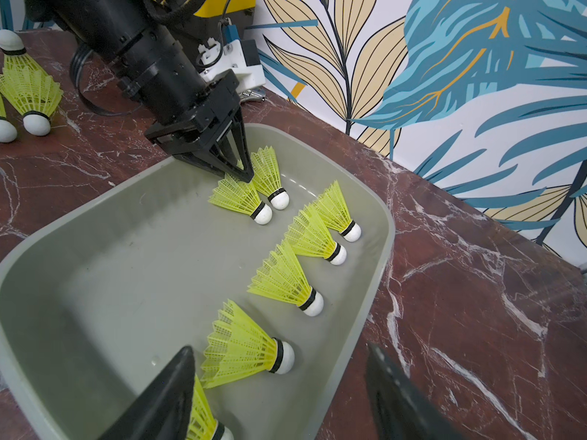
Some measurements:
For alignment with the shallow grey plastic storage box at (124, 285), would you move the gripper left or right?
left
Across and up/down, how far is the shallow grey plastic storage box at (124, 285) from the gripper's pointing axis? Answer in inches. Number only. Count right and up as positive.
(-6, -3)
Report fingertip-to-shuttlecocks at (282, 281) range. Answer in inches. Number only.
6
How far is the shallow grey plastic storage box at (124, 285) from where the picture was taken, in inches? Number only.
10
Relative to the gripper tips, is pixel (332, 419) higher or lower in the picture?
lower
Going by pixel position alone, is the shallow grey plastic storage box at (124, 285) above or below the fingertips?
above
